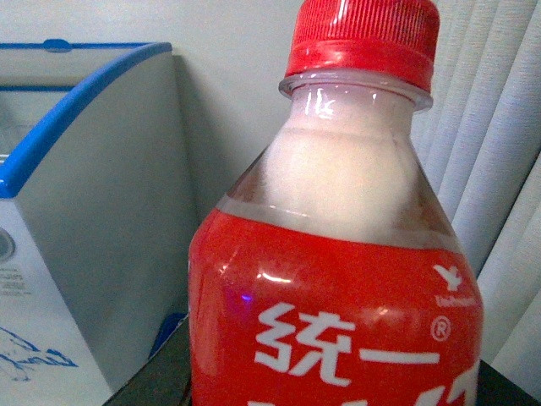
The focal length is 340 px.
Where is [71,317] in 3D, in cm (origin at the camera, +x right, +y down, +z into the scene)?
(-25.1, 13.9, 41.9)

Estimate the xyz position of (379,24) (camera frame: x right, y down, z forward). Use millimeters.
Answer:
(20, -33, 60)

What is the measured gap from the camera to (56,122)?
0.385 metres

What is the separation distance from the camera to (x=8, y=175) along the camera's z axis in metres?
0.328

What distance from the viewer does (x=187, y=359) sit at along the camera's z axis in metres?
0.070

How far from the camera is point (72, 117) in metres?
0.405

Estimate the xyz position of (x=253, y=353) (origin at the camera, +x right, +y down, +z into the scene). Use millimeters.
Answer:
(-3, 27, 62)

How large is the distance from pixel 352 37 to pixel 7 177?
0.381m

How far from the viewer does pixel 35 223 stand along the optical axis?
1.179ft

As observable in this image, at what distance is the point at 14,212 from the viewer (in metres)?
0.339

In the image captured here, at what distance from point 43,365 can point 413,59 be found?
0.594m

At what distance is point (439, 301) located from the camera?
0.064 metres

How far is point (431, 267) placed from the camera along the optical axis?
67mm

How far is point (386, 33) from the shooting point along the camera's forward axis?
0.199 feet
